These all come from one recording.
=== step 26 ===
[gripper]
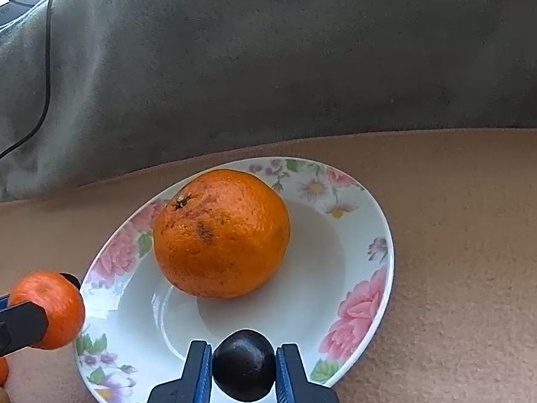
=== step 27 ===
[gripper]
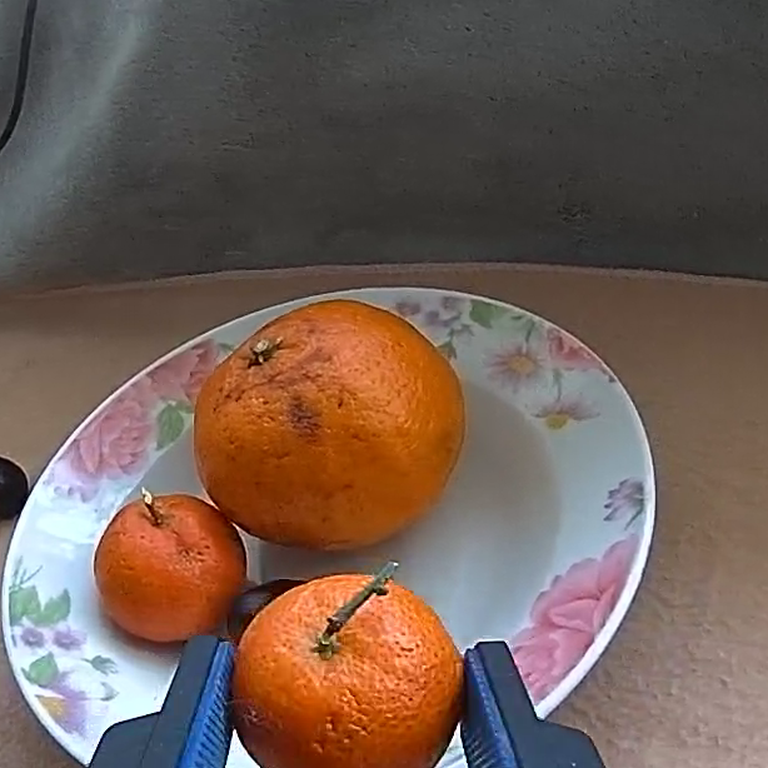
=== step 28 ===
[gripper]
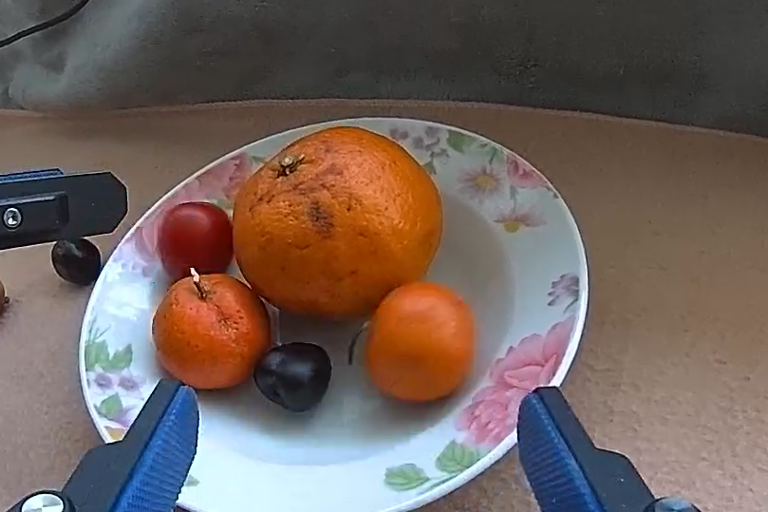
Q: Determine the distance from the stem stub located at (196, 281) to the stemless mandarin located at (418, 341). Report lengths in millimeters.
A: Best guess: 77 millimeters.
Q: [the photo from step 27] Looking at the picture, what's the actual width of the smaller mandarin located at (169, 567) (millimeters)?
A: I'd estimate 41 millimeters.
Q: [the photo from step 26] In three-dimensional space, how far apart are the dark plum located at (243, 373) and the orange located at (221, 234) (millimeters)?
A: It's about 75 millimeters.
